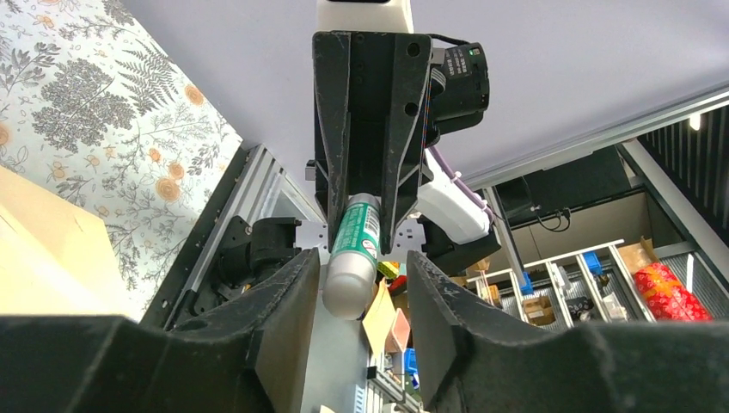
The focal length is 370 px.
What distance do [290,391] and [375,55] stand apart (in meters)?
0.186

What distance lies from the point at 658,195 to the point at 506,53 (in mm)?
4653

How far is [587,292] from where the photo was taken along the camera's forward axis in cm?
390.2

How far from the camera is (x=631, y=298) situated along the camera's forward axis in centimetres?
352.2

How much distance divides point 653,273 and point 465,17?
3852mm

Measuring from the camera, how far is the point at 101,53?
0.534 m

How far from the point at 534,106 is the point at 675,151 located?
14.957 ft

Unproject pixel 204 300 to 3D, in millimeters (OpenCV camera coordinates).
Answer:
(-239, 133, 543)

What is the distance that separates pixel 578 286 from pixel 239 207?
424.9 cm

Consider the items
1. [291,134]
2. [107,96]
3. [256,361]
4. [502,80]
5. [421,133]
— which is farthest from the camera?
[291,134]

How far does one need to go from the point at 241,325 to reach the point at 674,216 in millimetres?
5143

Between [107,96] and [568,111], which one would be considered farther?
[568,111]

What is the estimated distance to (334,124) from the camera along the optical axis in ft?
0.655

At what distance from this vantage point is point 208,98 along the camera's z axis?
2.358 feet

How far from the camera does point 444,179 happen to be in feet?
1.435

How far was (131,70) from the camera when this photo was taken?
573 millimetres

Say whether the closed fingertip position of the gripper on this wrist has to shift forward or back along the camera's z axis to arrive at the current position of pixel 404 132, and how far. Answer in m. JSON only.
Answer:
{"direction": "forward", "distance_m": 0.051}

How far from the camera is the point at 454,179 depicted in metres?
0.451

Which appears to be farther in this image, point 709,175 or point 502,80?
point 709,175

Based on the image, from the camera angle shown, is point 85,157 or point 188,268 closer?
point 85,157

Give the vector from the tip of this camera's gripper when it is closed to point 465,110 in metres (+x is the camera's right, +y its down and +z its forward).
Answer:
(0.084, -0.101, 0.154)

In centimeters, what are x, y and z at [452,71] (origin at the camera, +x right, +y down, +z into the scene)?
(6.8, -10.8, 28.8)

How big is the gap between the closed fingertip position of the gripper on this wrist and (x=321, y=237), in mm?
398

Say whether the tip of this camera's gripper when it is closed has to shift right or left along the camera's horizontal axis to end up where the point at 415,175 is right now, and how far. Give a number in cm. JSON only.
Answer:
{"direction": "right", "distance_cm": 3.3}

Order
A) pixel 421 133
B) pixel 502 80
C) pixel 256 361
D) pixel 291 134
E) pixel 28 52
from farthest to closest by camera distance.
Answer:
pixel 291 134
pixel 502 80
pixel 28 52
pixel 421 133
pixel 256 361

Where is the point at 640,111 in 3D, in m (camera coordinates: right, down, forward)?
(0.535, -0.193, 0.714)

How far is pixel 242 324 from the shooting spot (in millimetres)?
74
